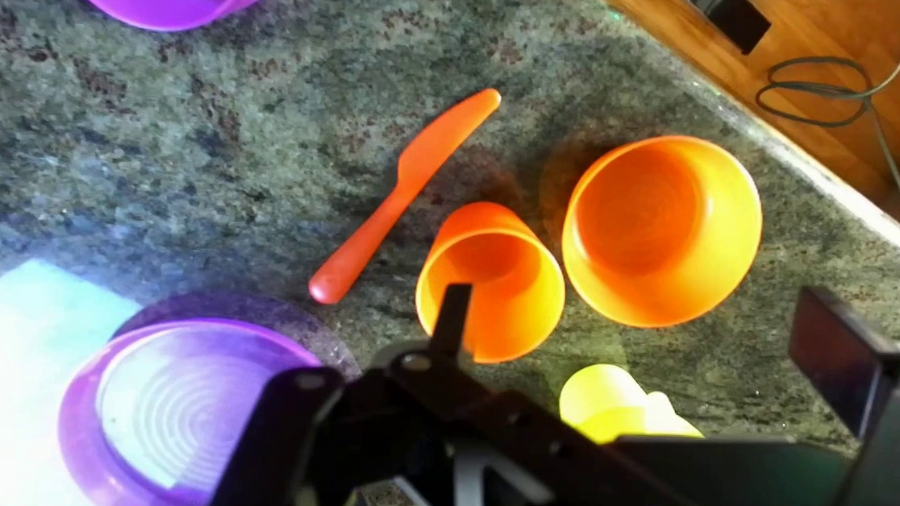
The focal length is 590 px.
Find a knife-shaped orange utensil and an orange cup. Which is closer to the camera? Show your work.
Knife-shaped orange utensil: pixel (435, 143), depth ≈ 35.6 cm
Orange cup: pixel (661, 226), depth ≈ 39.3 cm
Compare the depths: 35.6 < 39.3
Answer: knife-shaped orange utensil
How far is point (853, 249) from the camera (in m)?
0.419
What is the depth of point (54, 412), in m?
0.393
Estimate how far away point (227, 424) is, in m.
0.398
